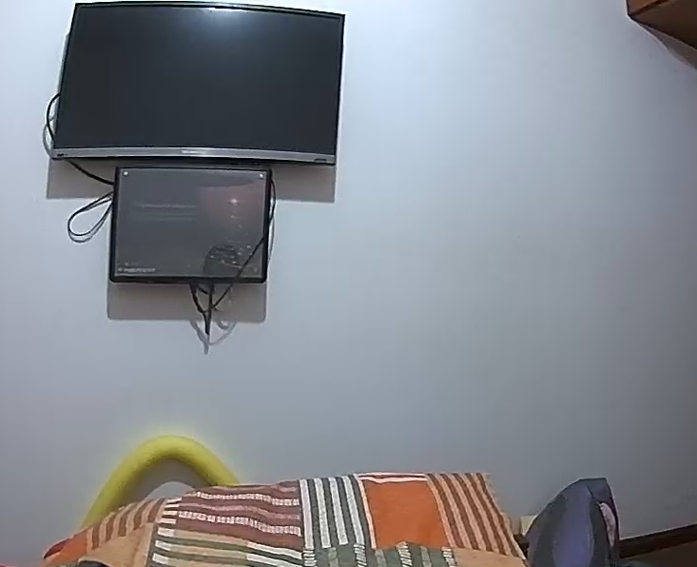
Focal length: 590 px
I'd like the distance from the camera to the spot at pixel <490, 367>. Measure in m.
~1.70 m
How far into the scene is the spot at pixel <261, 535>, counting from the camera (m)?
~0.73 m
Checking: how far is the spot at pixel <663, 80> from the spot at pixel <65, 112> (m)?
~1.97 m
Checking: how far is the spot at pixel <663, 80> from my camera right now (m)?
~1.88 m
Seen from the camera, which is farther off, the spot at pixel <454, 136> or the spot at pixel <335, 563>?
the spot at pixel <454, 136>
